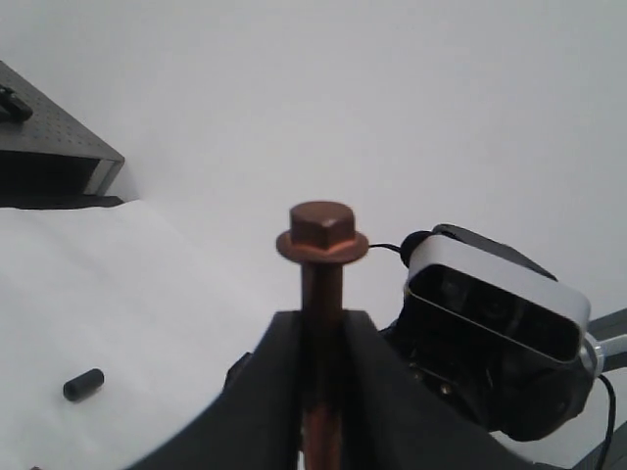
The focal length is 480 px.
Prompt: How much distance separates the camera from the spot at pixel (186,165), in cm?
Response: Roughly 86.1 cm from the viewpoint.

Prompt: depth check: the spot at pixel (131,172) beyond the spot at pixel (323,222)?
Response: Yes

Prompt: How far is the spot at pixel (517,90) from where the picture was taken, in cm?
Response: Looks like 72.8 cm.

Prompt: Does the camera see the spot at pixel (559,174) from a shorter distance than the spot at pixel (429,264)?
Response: No

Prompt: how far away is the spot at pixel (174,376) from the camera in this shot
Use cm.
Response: The camera is 53.0 cm from the spot at pixel (174,376).

